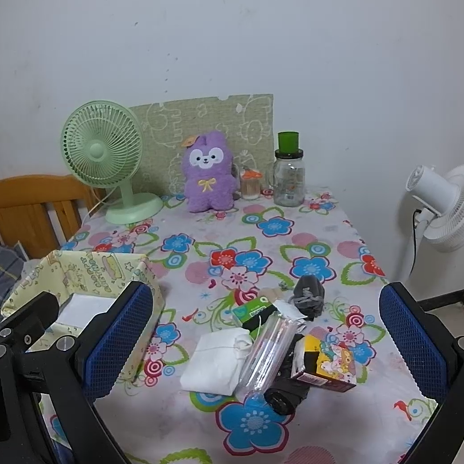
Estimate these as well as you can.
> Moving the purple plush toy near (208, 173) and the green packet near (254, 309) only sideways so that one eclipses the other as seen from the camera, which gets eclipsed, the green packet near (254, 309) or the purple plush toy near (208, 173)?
the purple plush toy
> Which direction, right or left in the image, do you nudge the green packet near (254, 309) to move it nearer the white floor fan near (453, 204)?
right
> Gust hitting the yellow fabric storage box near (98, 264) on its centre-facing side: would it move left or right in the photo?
left
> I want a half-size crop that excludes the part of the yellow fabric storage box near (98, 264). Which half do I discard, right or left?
left
